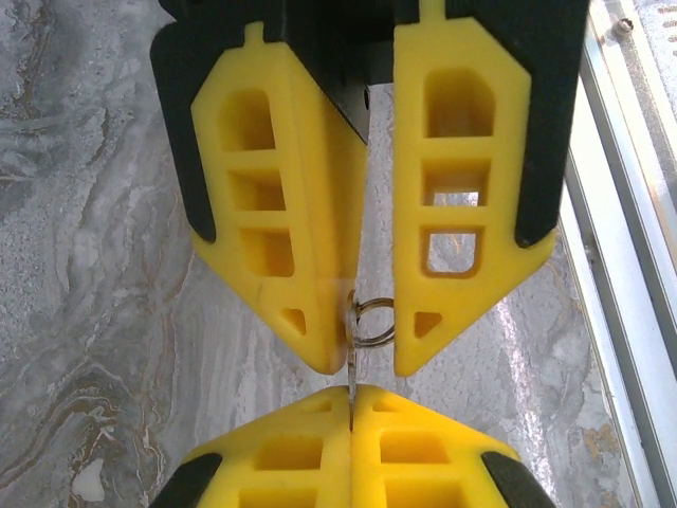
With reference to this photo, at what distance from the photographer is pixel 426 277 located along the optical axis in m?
0.071

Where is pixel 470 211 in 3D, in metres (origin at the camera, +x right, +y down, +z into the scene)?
(0.020, -0.007, 0.066)

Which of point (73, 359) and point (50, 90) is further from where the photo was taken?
point (50, 90)

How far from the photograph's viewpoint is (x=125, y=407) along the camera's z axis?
0.234 meters

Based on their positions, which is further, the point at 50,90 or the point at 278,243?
the point at 50,90

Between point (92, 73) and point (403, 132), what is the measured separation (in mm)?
295

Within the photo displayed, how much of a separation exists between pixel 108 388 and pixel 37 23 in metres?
0.253

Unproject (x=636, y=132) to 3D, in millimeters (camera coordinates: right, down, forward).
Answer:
(185, -77, 259)

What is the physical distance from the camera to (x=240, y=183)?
0.258 ft

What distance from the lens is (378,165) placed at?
0.847 feet

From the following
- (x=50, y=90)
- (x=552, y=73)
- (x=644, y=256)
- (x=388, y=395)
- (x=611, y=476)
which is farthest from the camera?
(x=50, y=90)

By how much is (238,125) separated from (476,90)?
4.2 cm

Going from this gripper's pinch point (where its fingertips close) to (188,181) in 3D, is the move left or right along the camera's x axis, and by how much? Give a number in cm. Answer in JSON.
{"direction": "left", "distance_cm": 3.0}

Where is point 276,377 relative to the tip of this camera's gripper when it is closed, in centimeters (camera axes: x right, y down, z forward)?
(-3.9, 3.5, 14.3)

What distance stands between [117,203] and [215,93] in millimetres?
222

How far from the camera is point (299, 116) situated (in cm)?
7.1

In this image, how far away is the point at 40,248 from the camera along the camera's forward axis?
0.253 m

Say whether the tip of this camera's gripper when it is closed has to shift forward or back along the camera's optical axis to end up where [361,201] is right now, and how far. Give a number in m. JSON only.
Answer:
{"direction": "forward", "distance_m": 0.021}

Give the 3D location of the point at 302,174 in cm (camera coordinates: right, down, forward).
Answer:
(-0.7, -1.4, 7.2)

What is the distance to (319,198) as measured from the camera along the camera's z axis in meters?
0.079

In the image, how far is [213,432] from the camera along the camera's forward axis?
0.231m

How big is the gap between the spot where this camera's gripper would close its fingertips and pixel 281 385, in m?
0.152

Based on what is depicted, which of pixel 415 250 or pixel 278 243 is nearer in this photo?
pixel 415 250

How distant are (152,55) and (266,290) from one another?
46mm

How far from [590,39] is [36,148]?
0.371 meters

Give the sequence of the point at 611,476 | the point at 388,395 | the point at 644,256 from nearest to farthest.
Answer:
the point at 388,395 → the point at 611,476 → the point at 644,256

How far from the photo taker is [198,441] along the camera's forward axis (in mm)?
230
